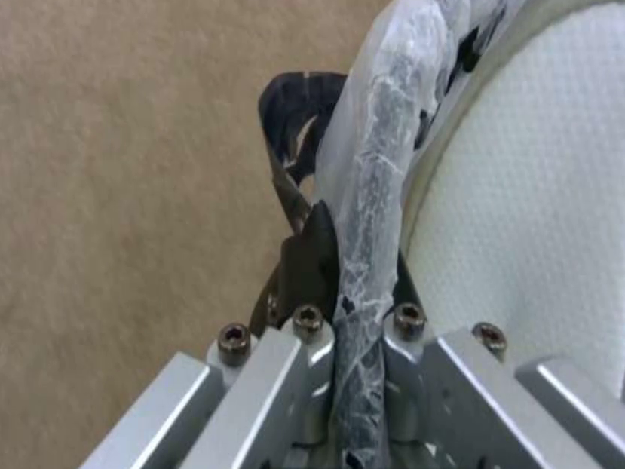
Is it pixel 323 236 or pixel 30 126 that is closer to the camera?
pixel 323 236

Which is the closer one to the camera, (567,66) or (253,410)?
(253,410)

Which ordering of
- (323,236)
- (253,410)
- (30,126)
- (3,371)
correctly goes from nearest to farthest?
(253,410), (323,236), (3,371), (30,126)

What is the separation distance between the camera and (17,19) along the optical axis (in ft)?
1.413

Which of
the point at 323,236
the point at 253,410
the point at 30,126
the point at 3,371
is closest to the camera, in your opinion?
the point at 253,410

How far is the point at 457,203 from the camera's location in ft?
0.507

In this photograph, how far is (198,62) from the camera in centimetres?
46.6

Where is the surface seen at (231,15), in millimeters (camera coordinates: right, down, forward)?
(-111, -224, 498)

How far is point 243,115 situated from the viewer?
18.00 inches

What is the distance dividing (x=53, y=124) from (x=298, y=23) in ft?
1.056

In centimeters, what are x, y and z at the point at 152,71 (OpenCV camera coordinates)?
(-19.7, -15.2, 44.8)

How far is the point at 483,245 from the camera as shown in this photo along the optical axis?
6.07 inches

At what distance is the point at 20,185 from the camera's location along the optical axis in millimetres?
378

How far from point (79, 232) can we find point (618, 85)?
43.0 cm

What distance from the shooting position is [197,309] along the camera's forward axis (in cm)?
38.1

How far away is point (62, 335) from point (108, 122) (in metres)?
0.185

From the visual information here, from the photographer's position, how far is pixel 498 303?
0.154m

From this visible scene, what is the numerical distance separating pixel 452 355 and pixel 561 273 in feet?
0.300

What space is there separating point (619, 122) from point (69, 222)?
1.439ft

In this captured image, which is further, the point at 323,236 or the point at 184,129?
the point at 184,129

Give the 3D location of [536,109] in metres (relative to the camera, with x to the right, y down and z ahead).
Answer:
(0.085, -0.035, 0.141)

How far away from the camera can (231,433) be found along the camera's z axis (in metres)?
0.066

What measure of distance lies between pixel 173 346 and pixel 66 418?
0.102 m
